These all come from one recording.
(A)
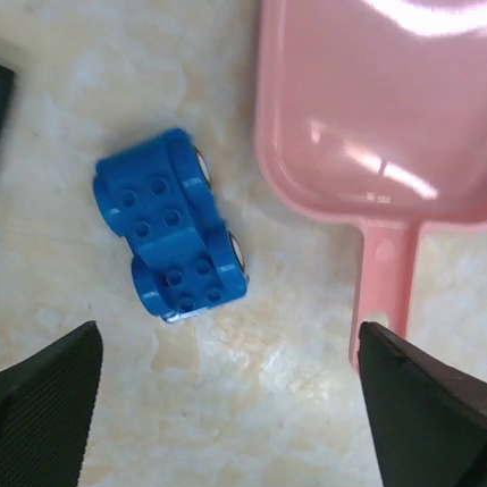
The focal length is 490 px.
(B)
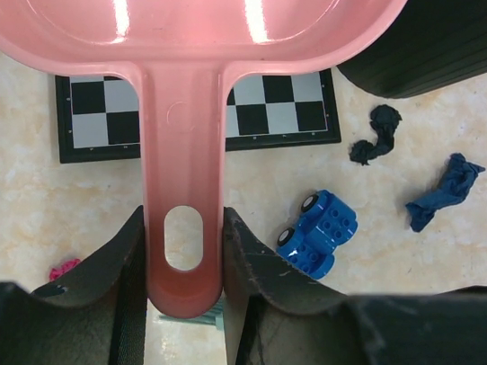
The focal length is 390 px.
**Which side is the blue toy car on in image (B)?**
Right.

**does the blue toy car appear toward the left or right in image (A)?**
Left.

